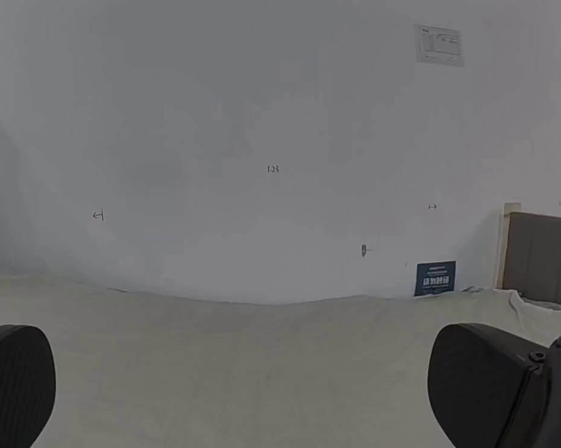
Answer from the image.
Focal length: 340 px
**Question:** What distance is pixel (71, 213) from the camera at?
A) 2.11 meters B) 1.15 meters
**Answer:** B) 1.15 meters

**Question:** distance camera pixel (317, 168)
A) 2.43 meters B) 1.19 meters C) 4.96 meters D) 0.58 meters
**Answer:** B) 1.19 meters

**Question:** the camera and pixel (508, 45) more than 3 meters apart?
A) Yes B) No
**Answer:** B) No

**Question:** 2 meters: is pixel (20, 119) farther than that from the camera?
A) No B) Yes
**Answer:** A) No

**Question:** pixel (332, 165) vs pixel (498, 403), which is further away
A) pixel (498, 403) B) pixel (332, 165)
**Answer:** B) pixel (332, 165)

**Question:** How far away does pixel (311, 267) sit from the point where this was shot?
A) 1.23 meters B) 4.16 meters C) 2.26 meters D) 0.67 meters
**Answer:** A) 1.23 meters

